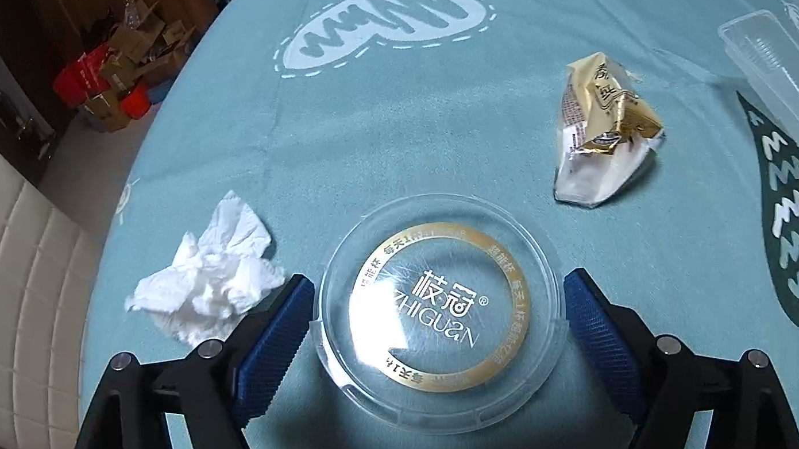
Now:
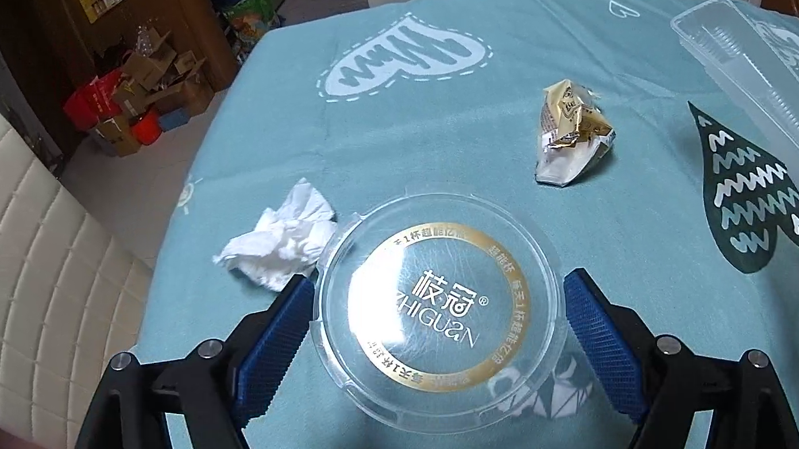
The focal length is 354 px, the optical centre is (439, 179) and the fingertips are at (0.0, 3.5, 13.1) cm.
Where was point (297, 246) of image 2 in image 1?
[216, 294]
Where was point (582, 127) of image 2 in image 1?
[623, 124]
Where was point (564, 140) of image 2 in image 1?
[598, 143]
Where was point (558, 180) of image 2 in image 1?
[585, 199]
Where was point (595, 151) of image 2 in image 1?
[641, 161]
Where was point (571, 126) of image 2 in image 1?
[609, 122]
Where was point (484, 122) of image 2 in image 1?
[484, 105]
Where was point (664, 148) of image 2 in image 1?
[716, 154]
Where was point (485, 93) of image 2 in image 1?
[485, 66]
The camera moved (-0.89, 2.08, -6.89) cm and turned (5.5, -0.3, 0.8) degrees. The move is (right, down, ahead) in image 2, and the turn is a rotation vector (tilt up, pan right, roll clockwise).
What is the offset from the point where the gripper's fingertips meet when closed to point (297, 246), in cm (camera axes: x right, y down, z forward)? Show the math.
Match in image 1: (216, 294)
Lens distortion: too large to triangulate
Depth ≈ 17.7 cm
Right of the camera ≈ -7.6 cm
Down from the camera ≈ 3.6 cm
From the fingertips = (right, down, depth) - fingertips = (-7.6, 3.6, 17.7) - (0.0, 3.5, 13.1) = (-7.6, 0.1, 4.6) cm
If I closed now, would that point be between the fingertips? no
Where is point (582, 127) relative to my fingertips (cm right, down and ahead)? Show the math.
Match in image 1: (623, 124)
Lens distortion: too large to triangulate
Depth ≈ 20.4 cm
Right of the camera ≈ 8.8 cm
Down from the camera ≈ -3.2 cm
From the fingertips = (right, down, depth) - fingertips = (8.8, -3.2, 20.4) - (0.0, 3.5, 13.1) = (8.8, -6.7, 7.3) cm
If I closed now, would that point be between the fingertips? no
